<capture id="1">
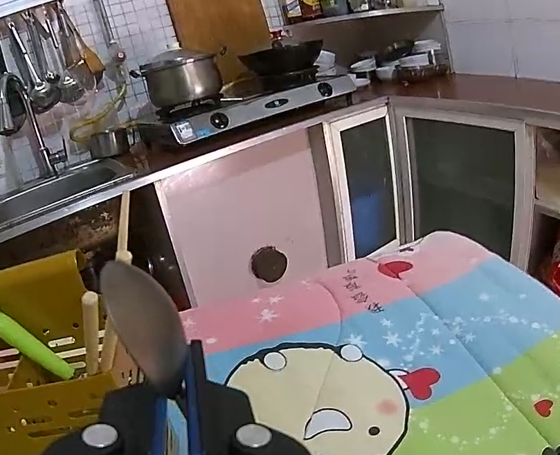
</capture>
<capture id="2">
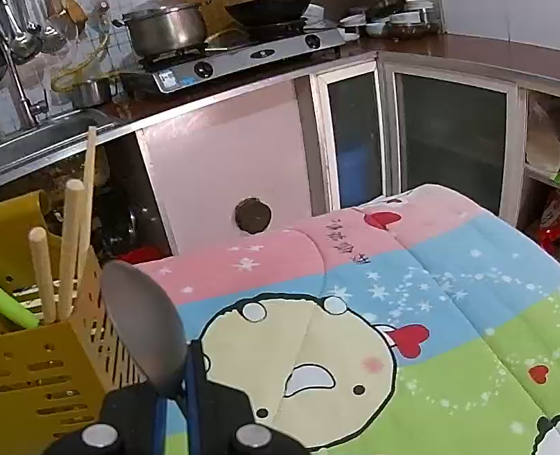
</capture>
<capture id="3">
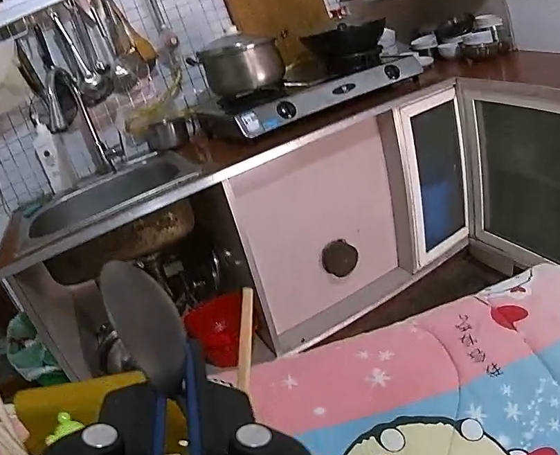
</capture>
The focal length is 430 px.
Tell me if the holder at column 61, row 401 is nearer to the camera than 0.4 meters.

Yep.

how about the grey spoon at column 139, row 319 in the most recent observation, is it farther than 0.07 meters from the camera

Yep.

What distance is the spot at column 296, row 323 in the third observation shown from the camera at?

1.37 meters.

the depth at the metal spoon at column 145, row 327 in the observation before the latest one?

0.11 meters.

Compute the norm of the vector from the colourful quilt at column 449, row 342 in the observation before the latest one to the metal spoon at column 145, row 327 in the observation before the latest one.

0.24 meters.

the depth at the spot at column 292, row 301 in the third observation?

1.33 meters.

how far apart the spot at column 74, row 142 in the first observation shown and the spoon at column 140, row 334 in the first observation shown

1.49 meters.

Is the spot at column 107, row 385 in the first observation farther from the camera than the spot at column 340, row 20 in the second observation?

Nope.

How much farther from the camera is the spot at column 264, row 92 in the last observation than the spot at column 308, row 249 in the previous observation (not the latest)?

0.84 meters.

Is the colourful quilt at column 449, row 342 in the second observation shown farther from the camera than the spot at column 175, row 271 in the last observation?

Nope.

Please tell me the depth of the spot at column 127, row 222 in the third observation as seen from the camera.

0.94 meters.

